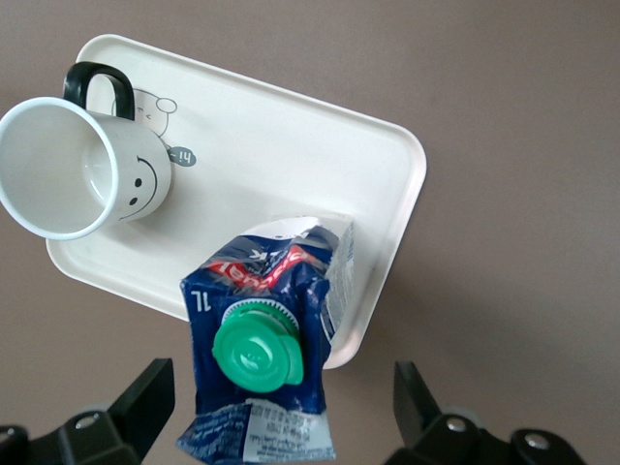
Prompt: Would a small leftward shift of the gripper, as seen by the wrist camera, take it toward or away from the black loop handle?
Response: Toward.

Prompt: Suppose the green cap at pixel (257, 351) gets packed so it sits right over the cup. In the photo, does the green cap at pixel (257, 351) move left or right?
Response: Left.

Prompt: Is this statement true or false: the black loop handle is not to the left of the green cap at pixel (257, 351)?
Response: False.

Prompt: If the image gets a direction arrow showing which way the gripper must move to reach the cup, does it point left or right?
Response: Left.

